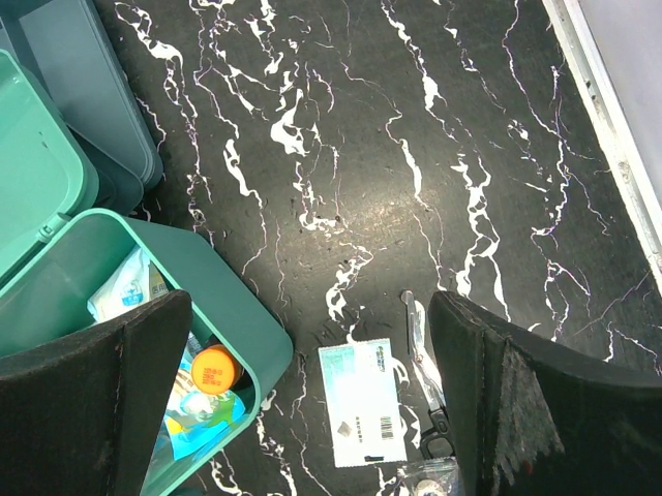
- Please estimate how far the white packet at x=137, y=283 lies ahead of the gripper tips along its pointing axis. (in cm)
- 8.4 centimeters.
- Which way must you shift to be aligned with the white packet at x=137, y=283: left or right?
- Left.
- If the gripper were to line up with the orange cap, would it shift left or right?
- Left.
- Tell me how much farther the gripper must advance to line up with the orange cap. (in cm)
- 2.2 centimeters.
